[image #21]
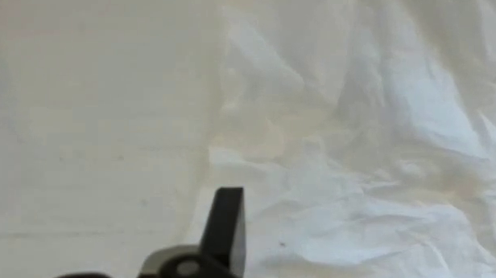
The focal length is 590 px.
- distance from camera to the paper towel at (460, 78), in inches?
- about 8.7in
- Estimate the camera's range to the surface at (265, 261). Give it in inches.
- about 10.0in
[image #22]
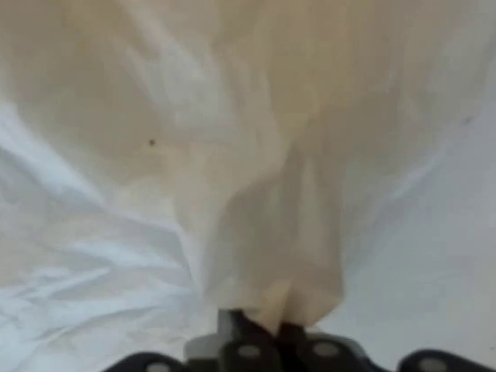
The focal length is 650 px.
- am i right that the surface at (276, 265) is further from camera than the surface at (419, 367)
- yes
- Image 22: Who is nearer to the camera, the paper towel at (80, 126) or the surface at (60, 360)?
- the paper towel at (80, 126)
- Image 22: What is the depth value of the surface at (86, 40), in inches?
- about 5.8in
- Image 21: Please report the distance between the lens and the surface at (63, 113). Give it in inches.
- about 8.8in
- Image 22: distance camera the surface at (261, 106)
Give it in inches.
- about 6.3in
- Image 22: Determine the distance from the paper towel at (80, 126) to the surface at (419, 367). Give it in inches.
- about 3.6in
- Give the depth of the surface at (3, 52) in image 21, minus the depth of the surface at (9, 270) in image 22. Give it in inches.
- 1.8in
